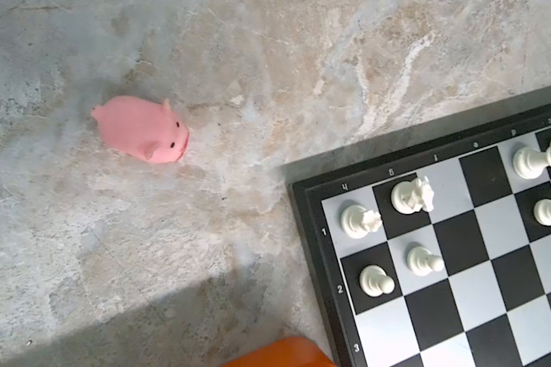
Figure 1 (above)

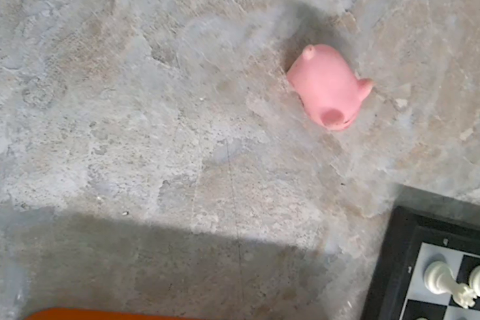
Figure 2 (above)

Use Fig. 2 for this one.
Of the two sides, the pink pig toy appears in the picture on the right.
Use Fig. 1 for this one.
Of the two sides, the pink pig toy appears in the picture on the left.
